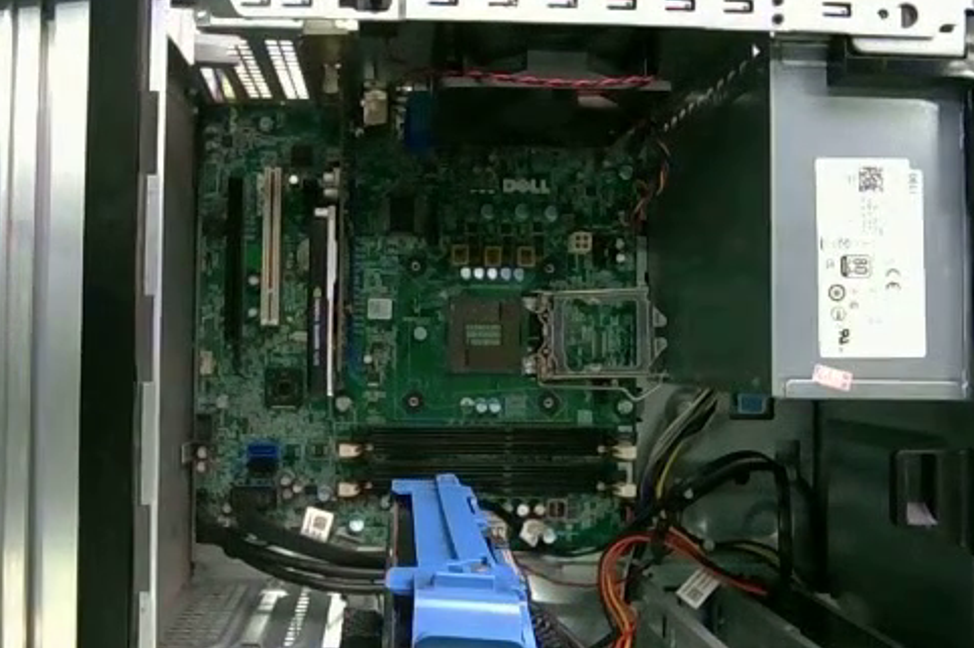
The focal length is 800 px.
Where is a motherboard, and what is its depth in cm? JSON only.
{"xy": [421, 307], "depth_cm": 44.4}
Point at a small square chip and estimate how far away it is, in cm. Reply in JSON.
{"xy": [483, 328], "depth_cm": 44.4}
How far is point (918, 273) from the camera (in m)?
0.31
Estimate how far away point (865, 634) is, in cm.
35.8
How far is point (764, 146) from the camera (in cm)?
31.3
